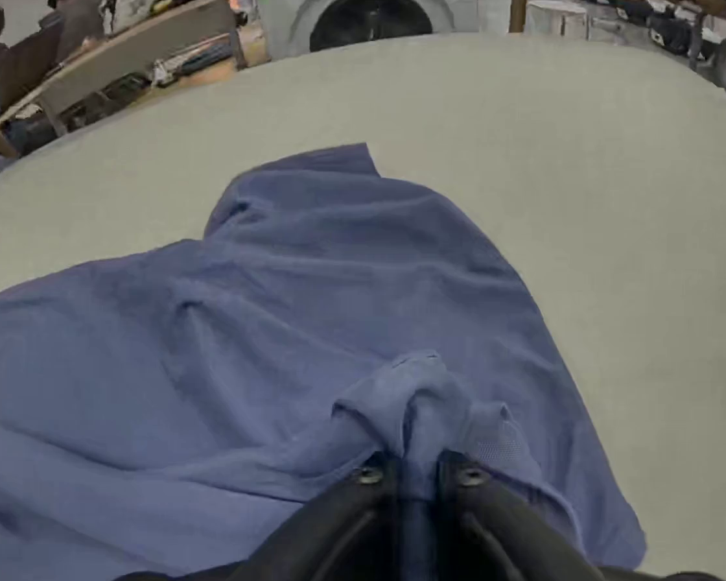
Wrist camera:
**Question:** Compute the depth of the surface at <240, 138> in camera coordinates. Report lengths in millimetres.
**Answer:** Maybe 397 millimetres.

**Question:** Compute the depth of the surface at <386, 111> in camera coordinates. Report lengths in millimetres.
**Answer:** Maybe 373 millimetres.

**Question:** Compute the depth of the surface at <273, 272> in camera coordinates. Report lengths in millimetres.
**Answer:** Maybe 194 millimetres.

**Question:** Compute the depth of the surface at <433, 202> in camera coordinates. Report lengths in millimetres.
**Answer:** Maybe 202 millimetres.

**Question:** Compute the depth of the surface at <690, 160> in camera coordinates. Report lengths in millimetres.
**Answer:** Maybe 252 millimetres.

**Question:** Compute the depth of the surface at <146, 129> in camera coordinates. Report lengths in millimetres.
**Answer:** Maybe 529 millimetres.

